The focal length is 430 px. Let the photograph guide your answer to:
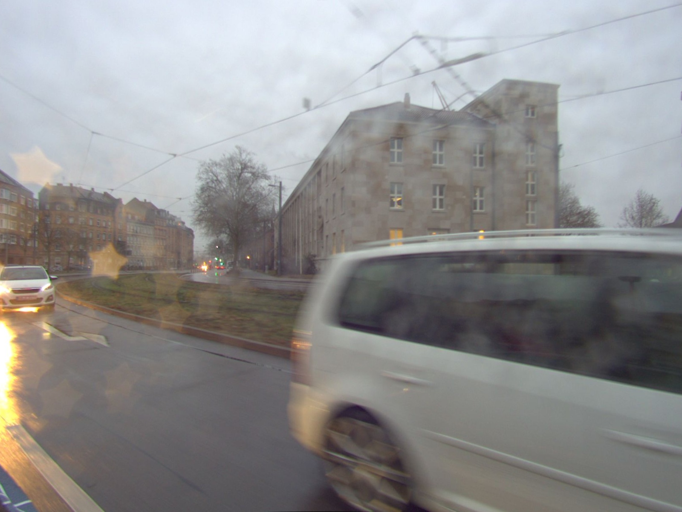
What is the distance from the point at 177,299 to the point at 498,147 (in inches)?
649

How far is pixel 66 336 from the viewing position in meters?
8.66

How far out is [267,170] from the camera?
184ft

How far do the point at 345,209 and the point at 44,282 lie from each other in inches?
926

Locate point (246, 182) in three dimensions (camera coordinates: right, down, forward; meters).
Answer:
(-13.10, -9.87, 58.05)

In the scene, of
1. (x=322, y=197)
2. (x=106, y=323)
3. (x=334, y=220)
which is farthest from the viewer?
(x=322, y=197)

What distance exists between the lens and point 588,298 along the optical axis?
6.14 feet

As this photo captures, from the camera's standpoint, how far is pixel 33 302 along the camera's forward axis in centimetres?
1348

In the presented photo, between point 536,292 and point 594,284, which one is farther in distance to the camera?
point 536,292

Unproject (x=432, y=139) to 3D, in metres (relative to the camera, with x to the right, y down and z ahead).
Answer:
(0.52, -0.65, 2.45)

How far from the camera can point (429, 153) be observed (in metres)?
2.49

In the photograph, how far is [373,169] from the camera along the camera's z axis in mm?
33272

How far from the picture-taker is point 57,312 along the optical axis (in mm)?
12849

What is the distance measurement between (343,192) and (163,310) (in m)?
25.4

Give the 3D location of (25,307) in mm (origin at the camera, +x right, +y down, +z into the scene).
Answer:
(-10163, 1597, 13288)

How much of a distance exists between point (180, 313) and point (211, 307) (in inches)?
88.4

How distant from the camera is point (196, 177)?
54879 millimetres

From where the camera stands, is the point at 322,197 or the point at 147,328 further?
the point at 322,197

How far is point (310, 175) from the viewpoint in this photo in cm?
5128

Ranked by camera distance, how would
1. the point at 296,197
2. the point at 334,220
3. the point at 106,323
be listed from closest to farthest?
1. the point at 106,323
2. the point at 334,220
3. the point at 296,197

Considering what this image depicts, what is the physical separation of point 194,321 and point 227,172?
50.0m

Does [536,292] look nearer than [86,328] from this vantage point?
Yes

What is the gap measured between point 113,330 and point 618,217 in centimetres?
1010
